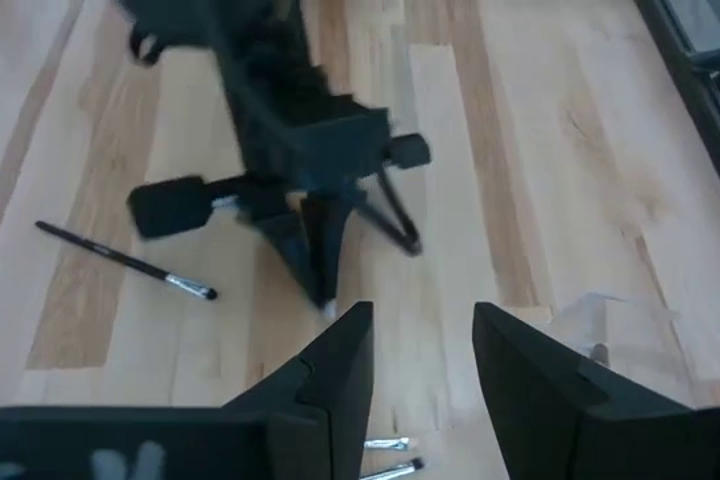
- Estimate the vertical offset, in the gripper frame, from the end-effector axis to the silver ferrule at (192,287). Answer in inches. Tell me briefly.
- The gripper should go 3.0 inches down.
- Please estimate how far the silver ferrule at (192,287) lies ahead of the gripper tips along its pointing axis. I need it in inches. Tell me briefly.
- About 6.7 inches along the axis.
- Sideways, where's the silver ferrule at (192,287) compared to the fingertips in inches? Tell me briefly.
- My estimate is 5.5 inches to the left.
